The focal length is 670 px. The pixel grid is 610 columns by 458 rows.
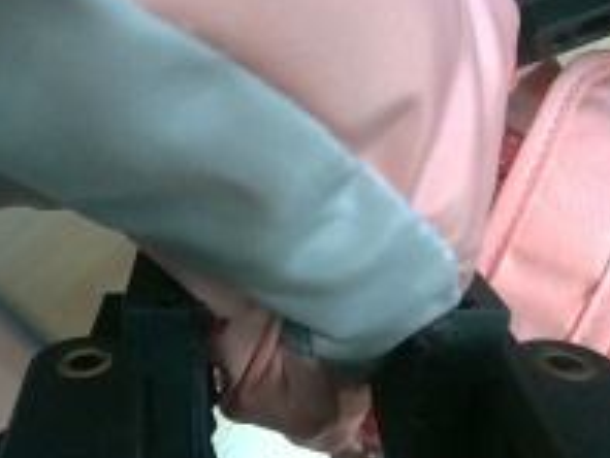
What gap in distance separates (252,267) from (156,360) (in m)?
0.02

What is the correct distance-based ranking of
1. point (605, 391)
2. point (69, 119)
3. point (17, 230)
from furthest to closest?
point (17, 230) → point (605, 391) → point (69, 119)

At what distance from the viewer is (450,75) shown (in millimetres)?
68

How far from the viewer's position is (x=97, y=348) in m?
0.07

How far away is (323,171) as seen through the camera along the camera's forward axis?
61 mm

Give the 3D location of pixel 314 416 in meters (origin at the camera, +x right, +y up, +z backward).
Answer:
(0.001, -0.025, -0.092)

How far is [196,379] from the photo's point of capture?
81 mm

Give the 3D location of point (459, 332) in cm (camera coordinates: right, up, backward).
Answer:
(1.7, -1.2, -7.9)

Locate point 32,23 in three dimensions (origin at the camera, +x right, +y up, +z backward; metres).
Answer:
(-0.020, 0.015, -0.047)

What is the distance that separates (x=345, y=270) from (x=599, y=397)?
0.096 feet

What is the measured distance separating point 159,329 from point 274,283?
0.02 meters

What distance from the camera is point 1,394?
232 mm

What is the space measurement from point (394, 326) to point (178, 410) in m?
0.03

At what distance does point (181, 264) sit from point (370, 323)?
0.074 feet

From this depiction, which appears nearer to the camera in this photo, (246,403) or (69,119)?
(69,119)

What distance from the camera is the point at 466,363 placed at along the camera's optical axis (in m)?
0.08

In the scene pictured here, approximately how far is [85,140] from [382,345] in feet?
0.14

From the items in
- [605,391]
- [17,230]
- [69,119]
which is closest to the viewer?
[69,119]

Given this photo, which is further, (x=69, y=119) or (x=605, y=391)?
(x=605, y=391)

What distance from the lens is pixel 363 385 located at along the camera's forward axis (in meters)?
0.09

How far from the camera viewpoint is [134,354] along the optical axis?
75 mm

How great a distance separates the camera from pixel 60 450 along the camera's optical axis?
5.8 centimetres

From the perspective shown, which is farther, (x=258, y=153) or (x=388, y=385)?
(x=388, y=385)
